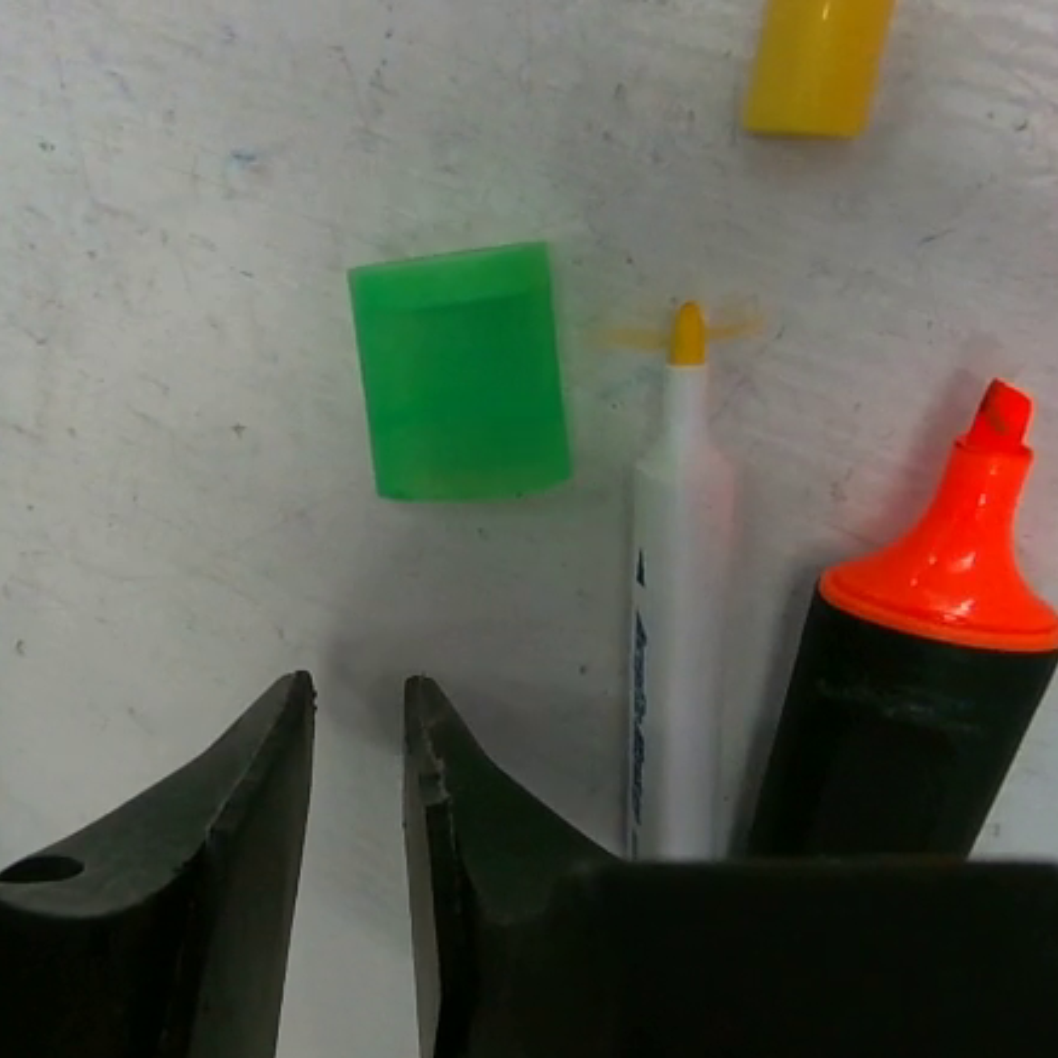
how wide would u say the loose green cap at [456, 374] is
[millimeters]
26
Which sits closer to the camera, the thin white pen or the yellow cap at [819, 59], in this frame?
yellow cap
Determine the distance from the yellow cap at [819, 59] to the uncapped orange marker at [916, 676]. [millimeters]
68
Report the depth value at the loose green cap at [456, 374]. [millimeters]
122
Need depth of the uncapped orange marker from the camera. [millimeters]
110
